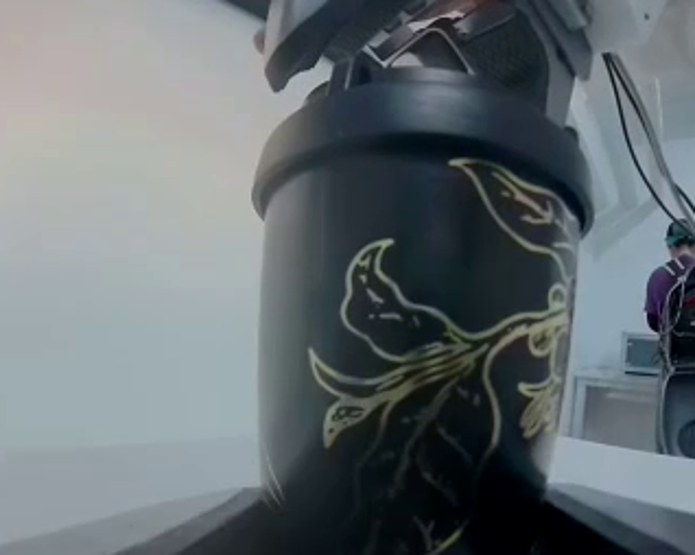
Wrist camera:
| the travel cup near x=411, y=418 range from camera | 6.9 centimeters |
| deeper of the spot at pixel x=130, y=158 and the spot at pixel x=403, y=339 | the spot at pixel x=130, y=158 |
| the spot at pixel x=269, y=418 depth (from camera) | 8.9 centimeters |
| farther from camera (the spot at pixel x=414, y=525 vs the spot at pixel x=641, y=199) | the spot at pixel x=641, y=199 |
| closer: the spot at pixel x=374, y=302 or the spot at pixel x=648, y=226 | the spot at pixel x=374, y=302 |
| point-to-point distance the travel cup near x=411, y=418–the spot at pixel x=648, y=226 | 284.0 centimeters |
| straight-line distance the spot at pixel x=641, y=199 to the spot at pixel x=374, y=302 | 285.4 centimeters |
